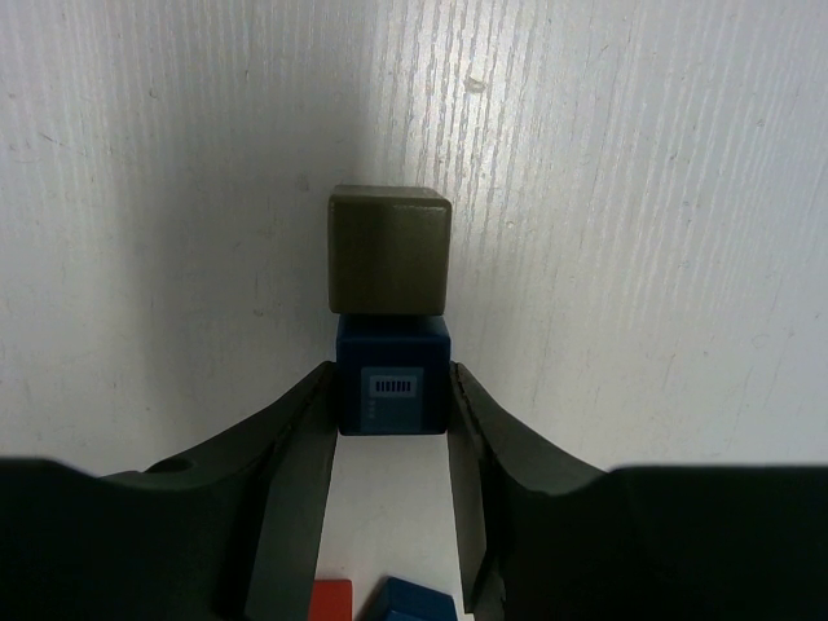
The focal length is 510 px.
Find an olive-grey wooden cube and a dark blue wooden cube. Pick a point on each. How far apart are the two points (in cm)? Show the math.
Olive-grey wooden cube: pixel (390, 246), depth ≈ 12.1 cm
Dark blue wooden cube: pixel (393, 364), depth ≈ 13.2 cm
Difference across the image ≈ 2.9 cm
Depth difference = 13.2 - 12.1 = 1.1 cm
Distance = sqrt(difference across the image^2 + depth difference^2) = sqrt(2.9^2 + 1.1^2) = 3.1 cm
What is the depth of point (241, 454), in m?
0.08
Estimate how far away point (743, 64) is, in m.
0.14
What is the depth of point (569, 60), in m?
0.14
